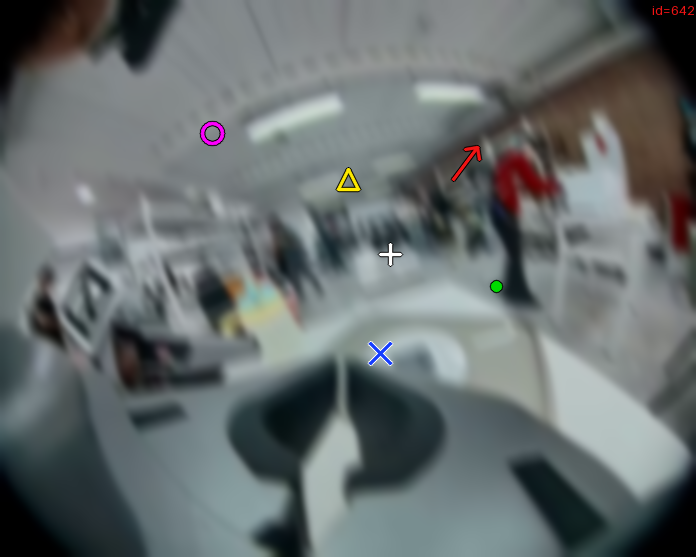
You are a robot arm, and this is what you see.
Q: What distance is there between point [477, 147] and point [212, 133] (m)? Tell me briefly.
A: Looks like 5.07 metres.
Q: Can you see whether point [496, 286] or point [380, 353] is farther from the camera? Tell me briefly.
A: That would be point [496, 286].
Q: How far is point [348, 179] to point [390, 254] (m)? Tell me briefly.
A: That's roughly 3.19 metres.
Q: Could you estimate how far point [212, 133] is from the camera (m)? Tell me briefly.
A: Depth: 1.55 metres.
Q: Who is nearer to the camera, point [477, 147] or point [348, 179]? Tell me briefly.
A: Point [477, 147] is closest.
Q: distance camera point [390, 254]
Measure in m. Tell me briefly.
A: Approximately 2.81 metres.
